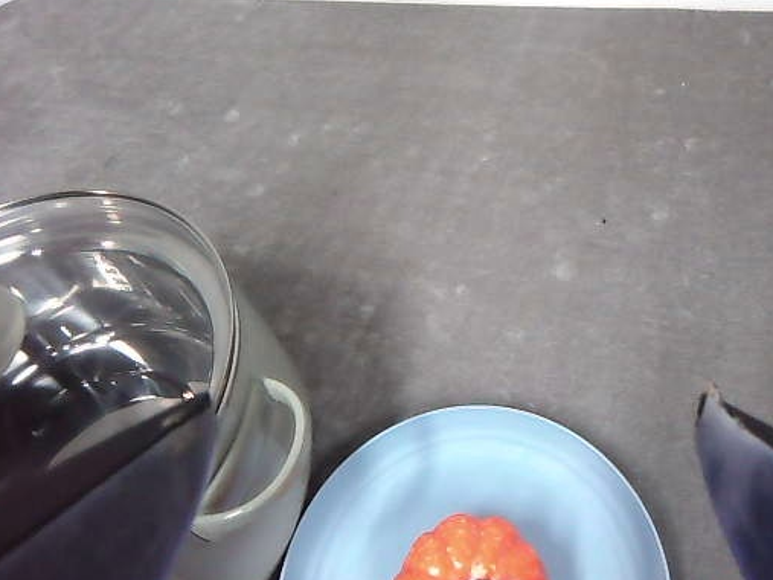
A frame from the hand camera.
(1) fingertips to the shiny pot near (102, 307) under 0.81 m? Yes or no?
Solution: yes
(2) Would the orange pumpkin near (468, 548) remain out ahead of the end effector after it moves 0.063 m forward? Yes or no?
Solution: yes
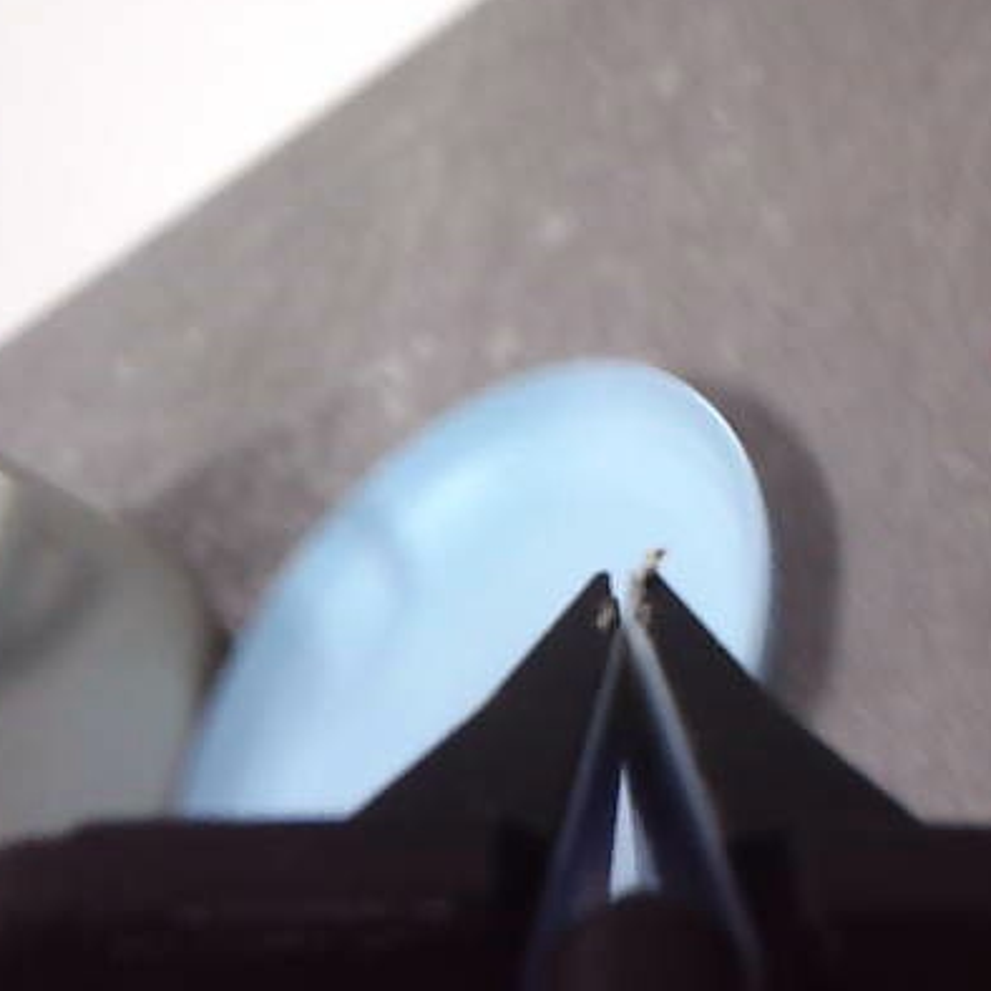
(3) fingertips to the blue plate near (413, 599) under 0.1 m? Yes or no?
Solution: no
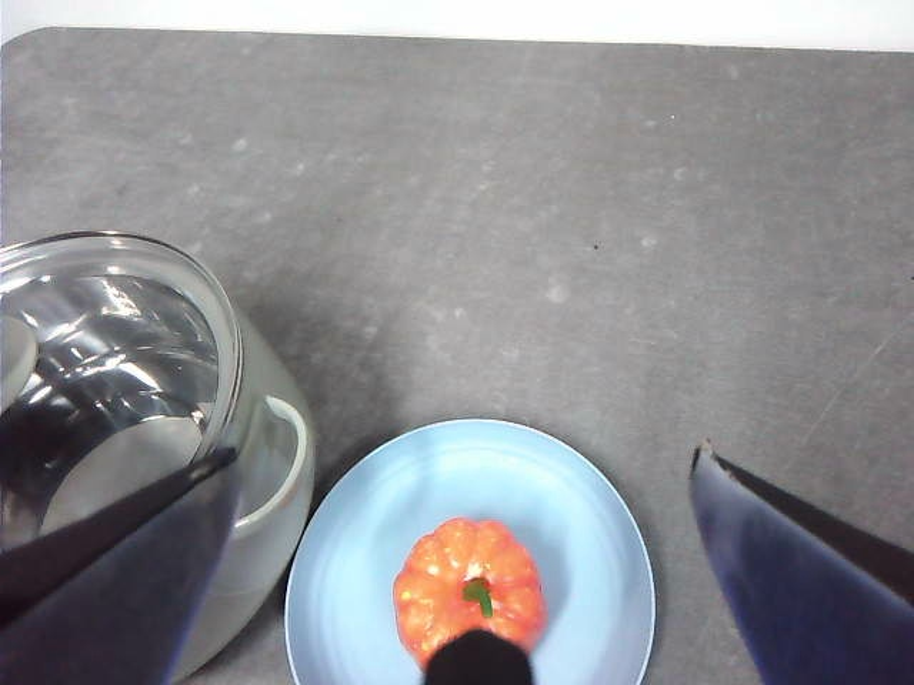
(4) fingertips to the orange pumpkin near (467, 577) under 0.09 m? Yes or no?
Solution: no
